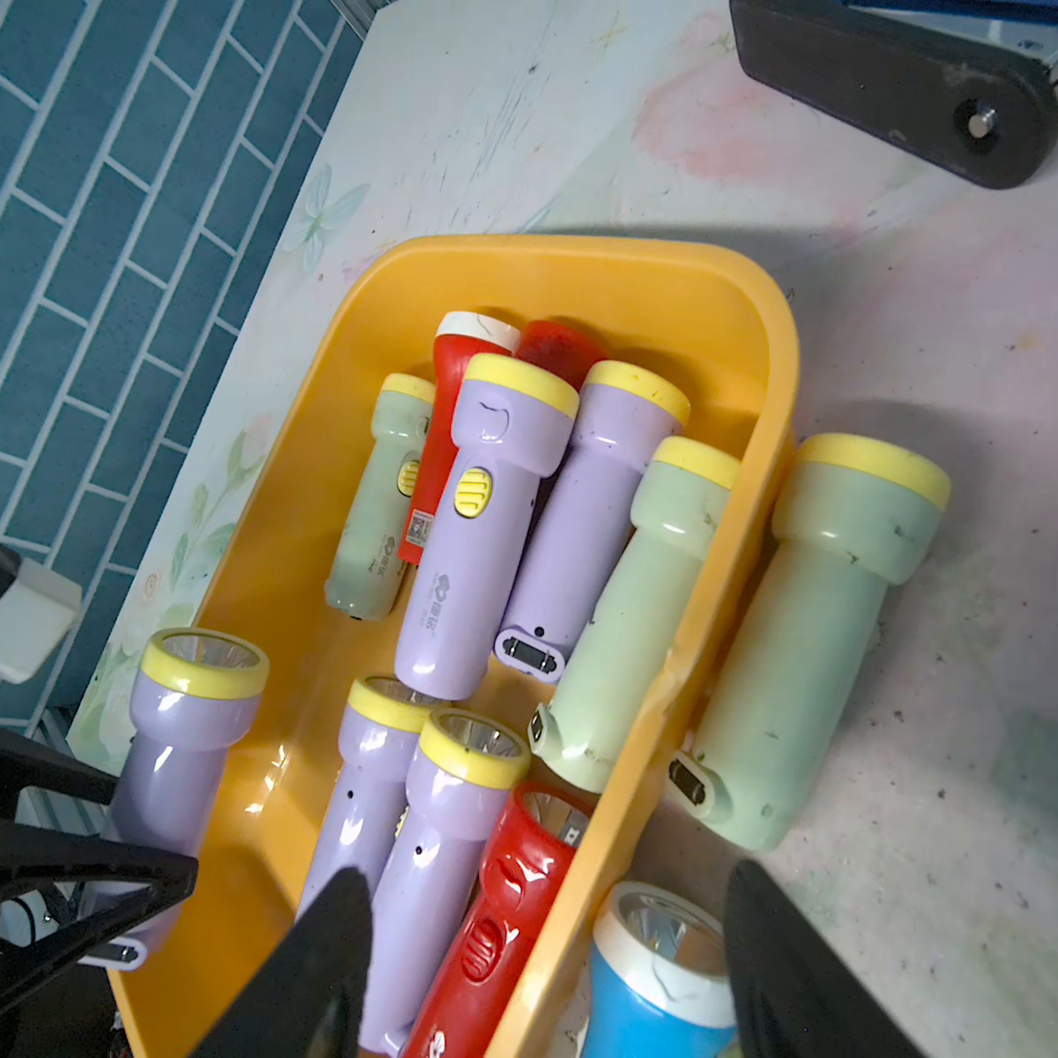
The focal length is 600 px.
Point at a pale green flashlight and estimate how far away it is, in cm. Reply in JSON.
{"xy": [811, 632], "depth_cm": 17.8}
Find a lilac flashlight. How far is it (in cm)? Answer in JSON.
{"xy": [189, 725], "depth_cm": 23.3}
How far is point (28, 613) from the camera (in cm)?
20.2
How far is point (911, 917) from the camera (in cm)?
17.5
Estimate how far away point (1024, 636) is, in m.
0.178
